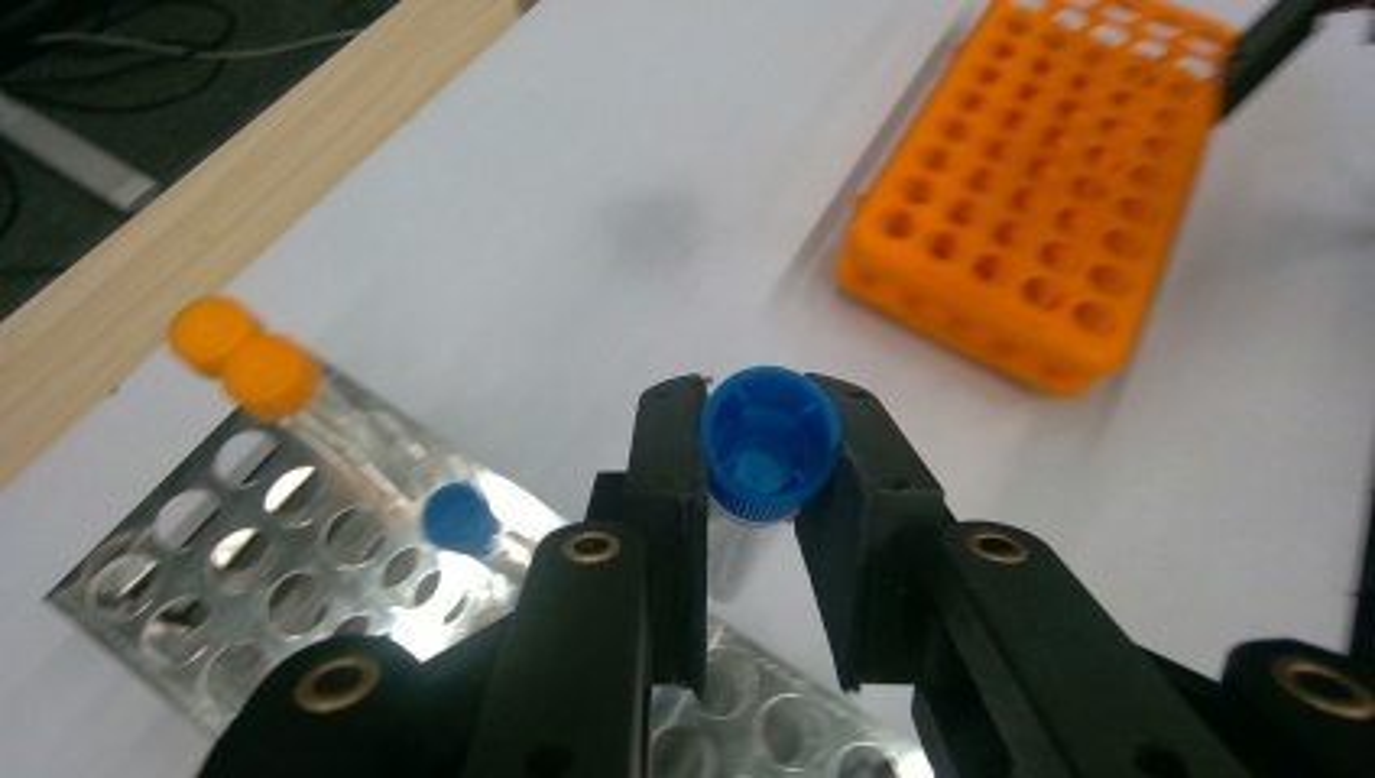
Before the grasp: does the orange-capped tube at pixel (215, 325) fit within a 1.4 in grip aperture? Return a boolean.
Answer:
true
